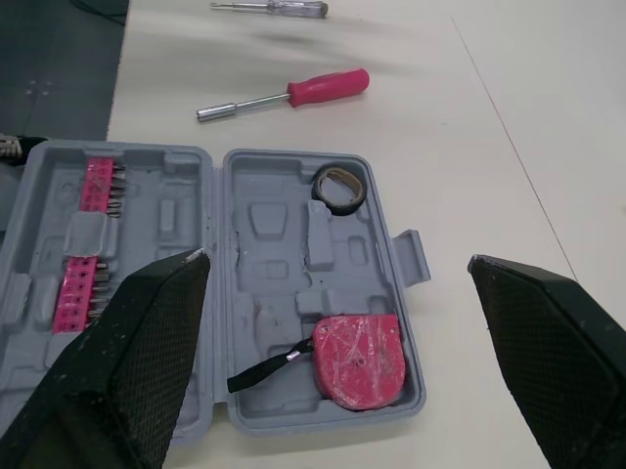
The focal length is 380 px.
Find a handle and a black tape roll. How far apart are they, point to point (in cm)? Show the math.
Handle: at (331, 87), depth ~ 35.7 cm
Black tape roll: at (335, 173), depth ~ 30.9 cm
Gap in the image plane ~ 8.9 cm
Depth gap = 35.7 - 30.9 = 4.8 cm
Distance = sqrt(gap in the image plane**2 + depth gap**2) = sqrt(8.9**2 + 4.8**2) = 10.1 cm
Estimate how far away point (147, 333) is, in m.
0.063
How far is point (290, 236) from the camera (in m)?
0.283
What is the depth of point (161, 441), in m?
0.069
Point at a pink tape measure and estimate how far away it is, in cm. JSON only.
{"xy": [357, 349], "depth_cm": 23.7}
